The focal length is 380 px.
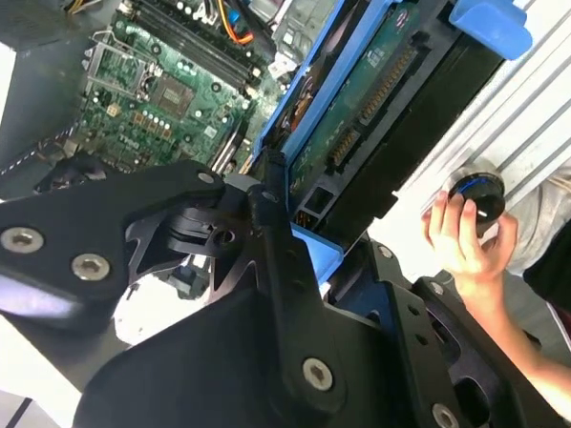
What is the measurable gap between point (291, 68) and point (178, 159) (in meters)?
0.202

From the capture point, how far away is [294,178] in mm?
138

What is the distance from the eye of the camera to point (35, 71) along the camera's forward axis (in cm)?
32.1

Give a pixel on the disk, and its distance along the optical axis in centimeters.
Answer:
(373, 97), 10.9 centimeters

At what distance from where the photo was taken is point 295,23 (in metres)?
0.375

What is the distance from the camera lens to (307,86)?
0.554 feet

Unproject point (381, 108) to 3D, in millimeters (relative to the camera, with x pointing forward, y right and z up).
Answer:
(109, 27, 30)

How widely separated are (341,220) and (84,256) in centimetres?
7.9

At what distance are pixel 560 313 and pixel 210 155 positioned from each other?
89.2 centimetres

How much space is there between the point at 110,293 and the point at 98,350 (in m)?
0.010

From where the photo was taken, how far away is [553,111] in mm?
436

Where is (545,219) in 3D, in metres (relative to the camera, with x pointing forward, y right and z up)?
(0.732, 0.503, -0.011)

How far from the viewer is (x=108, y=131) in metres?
0.462

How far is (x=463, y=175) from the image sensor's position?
1.548 feet

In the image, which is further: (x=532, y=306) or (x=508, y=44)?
(x=532, y=306)

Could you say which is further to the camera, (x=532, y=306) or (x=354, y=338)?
(x=532, y=306)

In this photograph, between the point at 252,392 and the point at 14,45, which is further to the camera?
the point at 14,45

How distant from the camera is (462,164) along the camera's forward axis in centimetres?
48.0
